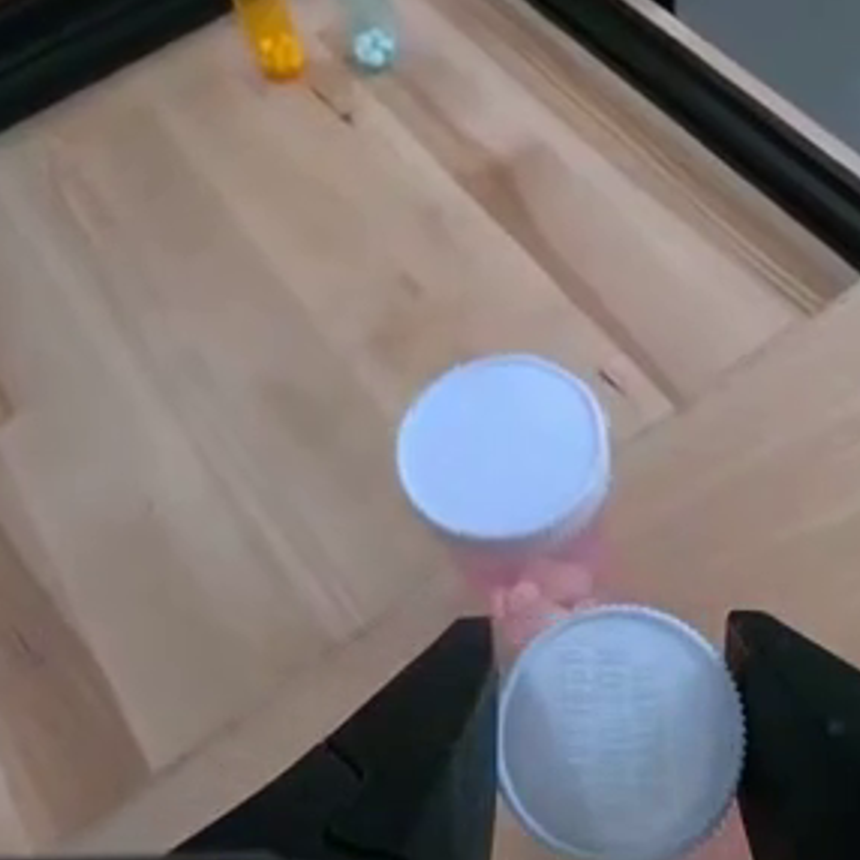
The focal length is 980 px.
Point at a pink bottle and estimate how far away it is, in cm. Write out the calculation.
Pixel: (503, 467)
Edge pixels: (442, 534), (605, 432)
Span in the image = √((605 − 442)² + (534 − 432)²) = 192 px
True span ≈ 2.3 cm
Depth = focal length × true span / span in the image = 980 × 2.3 / 192 = 11.7 cm
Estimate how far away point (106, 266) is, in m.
0.432
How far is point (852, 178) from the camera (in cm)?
38.8
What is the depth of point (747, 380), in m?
0.192
